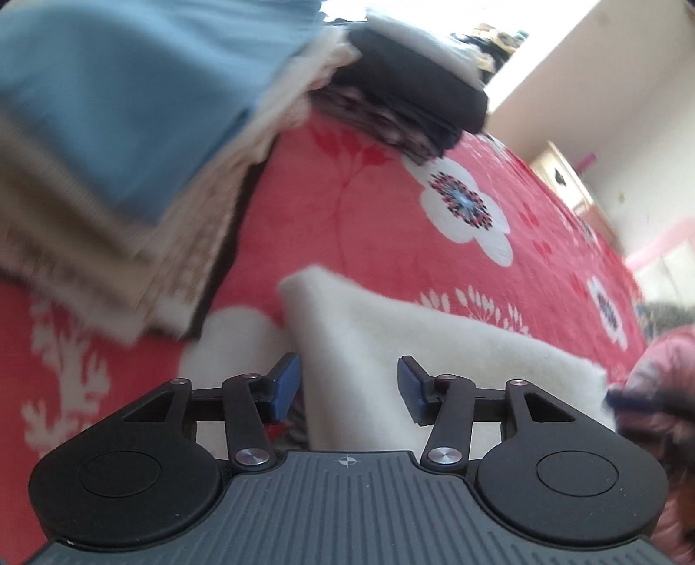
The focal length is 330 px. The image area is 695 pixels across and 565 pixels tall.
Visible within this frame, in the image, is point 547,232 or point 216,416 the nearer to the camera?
point 216,416

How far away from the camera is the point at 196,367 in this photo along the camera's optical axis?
181 mm

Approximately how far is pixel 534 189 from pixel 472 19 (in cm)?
185.5

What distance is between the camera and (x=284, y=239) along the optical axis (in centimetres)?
26.8

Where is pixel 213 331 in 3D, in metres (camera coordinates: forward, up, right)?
(0.199, -0.029, -0.089)

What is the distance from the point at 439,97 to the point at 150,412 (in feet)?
1.548

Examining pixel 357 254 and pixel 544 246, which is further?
pixel 544 246

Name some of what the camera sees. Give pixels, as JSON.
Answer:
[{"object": "cream fleece garment", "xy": [435, 348]}]

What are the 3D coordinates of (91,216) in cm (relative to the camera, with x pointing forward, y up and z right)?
(8.8, 2.6, -9.4)

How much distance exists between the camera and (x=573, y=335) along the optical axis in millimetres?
478

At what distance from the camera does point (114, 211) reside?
9.2 cm

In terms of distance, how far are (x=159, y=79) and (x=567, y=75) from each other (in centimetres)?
210.2

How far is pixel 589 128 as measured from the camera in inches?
57.23

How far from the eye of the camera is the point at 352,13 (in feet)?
5.377

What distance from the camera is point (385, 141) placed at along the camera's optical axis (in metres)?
0.465

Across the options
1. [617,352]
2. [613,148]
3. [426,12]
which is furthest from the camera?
[426,12]

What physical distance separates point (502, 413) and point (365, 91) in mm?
452

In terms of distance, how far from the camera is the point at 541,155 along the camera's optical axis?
1.577 m
